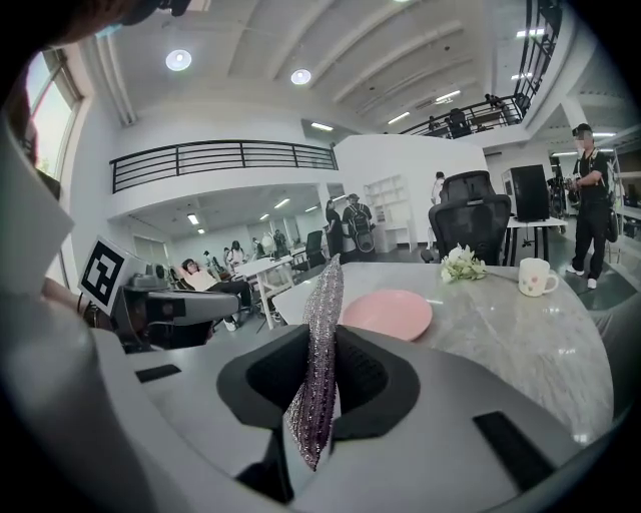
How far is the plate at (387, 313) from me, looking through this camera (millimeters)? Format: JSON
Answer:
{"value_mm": 442}
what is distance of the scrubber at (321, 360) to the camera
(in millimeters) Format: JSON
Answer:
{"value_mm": 90}
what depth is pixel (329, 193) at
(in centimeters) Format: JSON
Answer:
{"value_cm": 465.9}
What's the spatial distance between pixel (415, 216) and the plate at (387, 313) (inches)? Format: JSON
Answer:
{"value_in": 142.6}
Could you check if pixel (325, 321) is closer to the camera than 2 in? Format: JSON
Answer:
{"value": false}
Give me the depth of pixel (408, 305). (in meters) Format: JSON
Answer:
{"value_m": 0.434}
